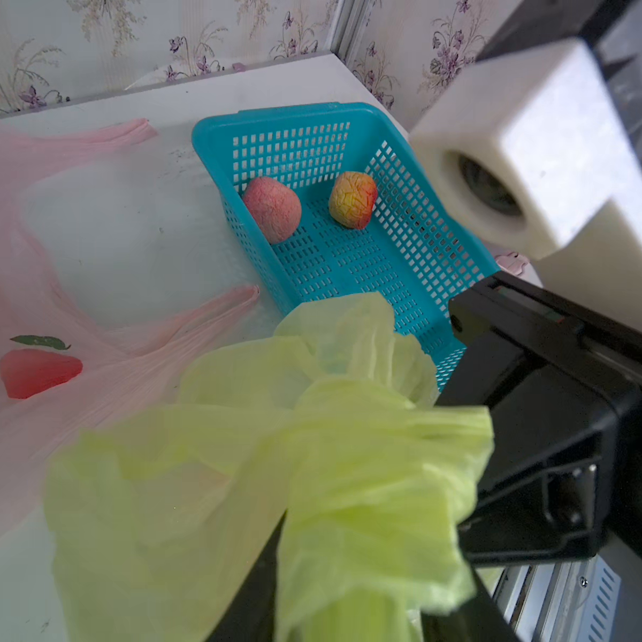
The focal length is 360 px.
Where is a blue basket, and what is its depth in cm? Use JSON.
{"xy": [414, 257], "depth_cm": 51.3}
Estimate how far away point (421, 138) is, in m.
0.078
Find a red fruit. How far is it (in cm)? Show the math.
Position in the image: (33, 371)
Opposite edges: (32, 349), (48, 388)
Apparent size = √((48 - 32)² + (388 - 349)²) = 42 px
Actual size ≈ 3.5 cm
Distance = focal length · actual size / apparent size = 360 · 3.5 / 42 = 30.0 cm
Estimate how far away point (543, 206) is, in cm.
6.4
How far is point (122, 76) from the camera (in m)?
0.478
